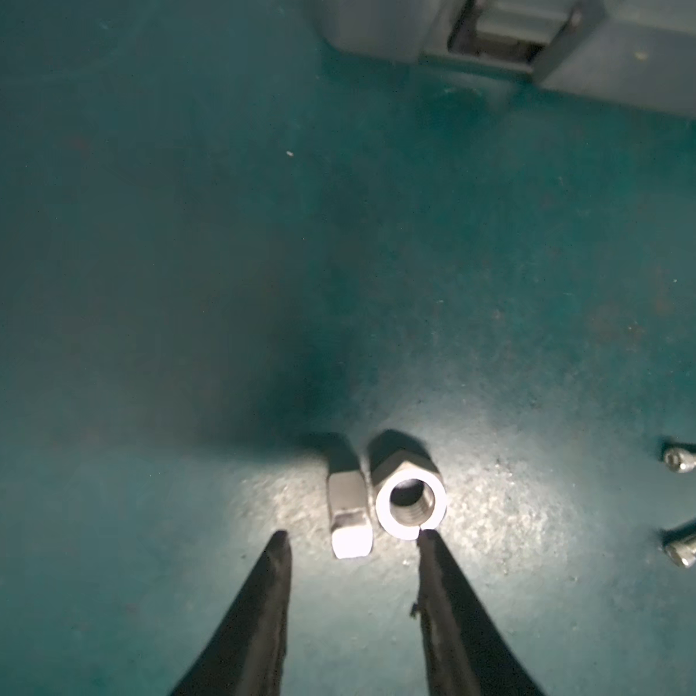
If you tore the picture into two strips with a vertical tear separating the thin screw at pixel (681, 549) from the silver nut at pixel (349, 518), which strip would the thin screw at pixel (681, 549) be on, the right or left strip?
right
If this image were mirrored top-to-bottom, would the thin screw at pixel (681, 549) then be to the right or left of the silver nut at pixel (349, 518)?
right
